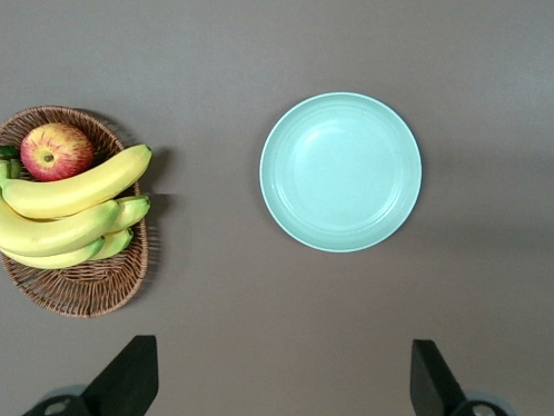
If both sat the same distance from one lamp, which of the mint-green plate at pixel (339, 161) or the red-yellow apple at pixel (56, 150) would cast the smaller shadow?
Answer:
The red-yellow apple.
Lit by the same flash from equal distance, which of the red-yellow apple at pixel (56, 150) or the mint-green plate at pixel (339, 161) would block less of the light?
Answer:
The red-yellow apple.
